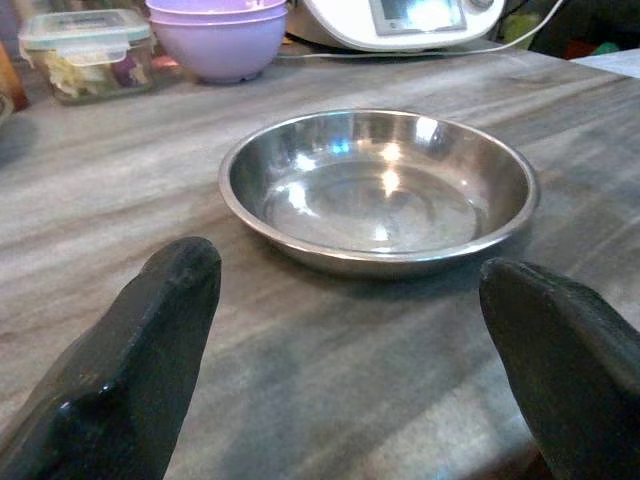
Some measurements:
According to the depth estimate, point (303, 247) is 16 centimetres from the camera.
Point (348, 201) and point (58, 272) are 15 centimetres apart.
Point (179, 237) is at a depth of 21 centimetres.
